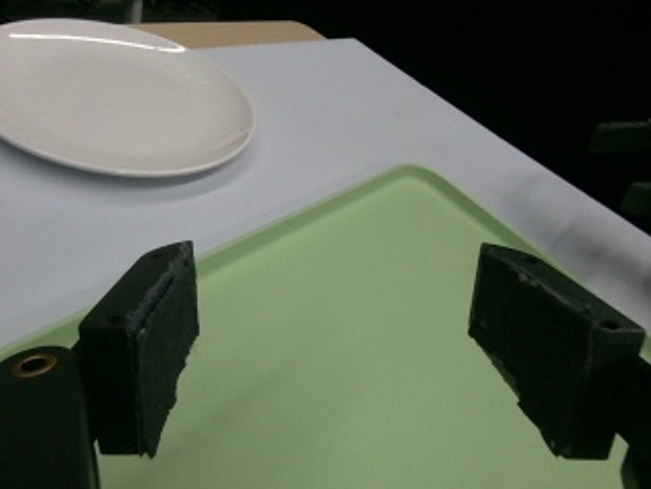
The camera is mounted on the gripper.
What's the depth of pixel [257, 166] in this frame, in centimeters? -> I'd say 34.3 cm.
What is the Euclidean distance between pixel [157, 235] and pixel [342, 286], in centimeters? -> Estimated: 11.8 cm.
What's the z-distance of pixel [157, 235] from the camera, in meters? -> Somewhere near 0.259 m.
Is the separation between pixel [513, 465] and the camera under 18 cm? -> No
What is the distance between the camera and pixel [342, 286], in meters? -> Close to 0.282 m.
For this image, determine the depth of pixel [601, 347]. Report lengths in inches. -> It's about 2.8 in away.
